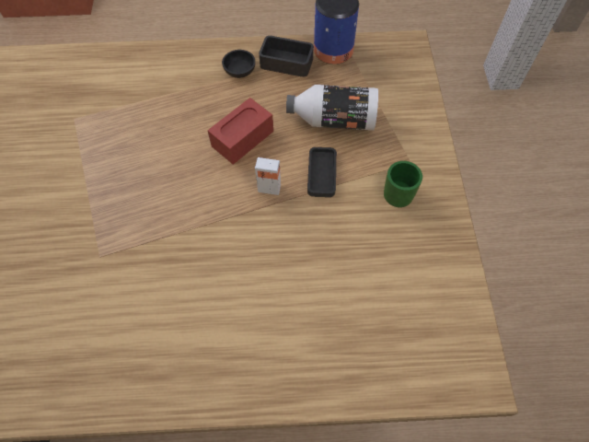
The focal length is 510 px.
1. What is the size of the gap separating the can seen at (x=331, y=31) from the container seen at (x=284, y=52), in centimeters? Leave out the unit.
0.5
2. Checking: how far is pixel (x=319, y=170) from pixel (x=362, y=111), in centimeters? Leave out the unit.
11.5
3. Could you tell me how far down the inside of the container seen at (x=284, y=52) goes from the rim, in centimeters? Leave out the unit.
2.7
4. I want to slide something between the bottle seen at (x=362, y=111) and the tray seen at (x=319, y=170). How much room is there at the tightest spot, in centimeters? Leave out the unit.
3.6
